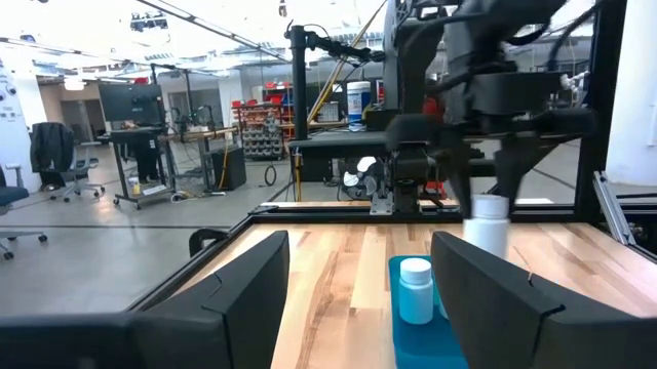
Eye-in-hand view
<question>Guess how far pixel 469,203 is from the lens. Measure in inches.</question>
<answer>Somewhere near 12.6 inches.</answer>
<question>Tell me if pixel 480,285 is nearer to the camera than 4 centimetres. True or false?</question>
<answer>False.</answer>
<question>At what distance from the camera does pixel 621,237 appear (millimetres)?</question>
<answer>About 550 millimetres.</answer>
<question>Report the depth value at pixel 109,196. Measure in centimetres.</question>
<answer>401.3 centimetres from the camera.</answer>
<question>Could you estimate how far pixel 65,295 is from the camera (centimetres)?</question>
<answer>Around 199.1 centimetres.</answer>
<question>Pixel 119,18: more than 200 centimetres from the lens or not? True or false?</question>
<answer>True.</answer>
